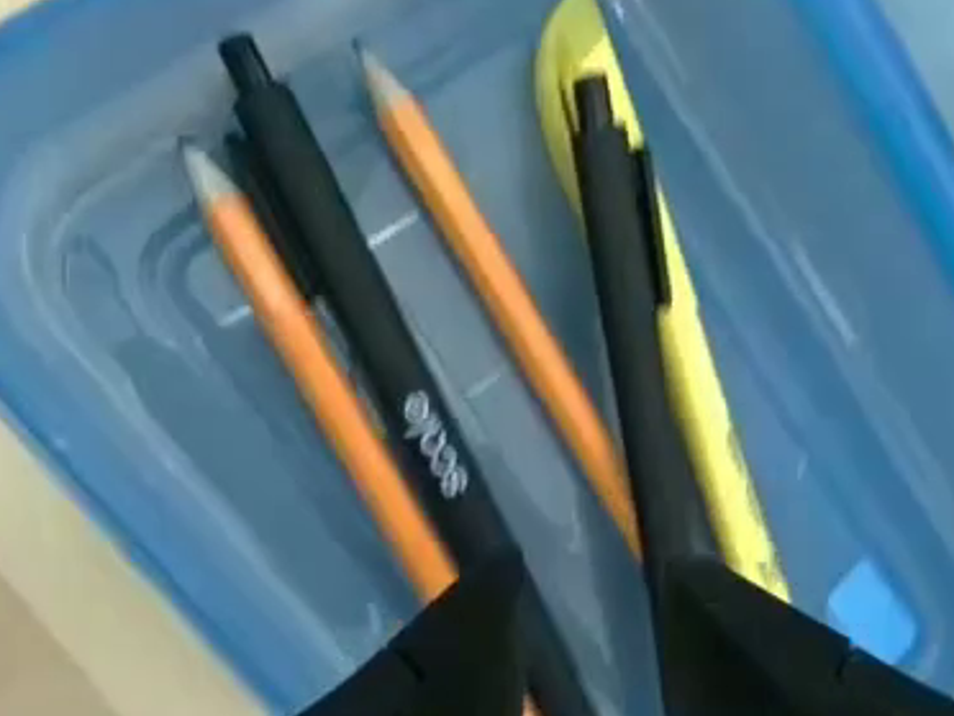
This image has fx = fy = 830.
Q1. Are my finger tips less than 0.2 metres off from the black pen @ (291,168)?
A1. yes

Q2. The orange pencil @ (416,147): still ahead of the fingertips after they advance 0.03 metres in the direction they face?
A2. yes

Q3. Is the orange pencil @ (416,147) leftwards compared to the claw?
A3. yes

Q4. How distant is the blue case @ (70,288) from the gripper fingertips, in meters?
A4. 0.093 metres

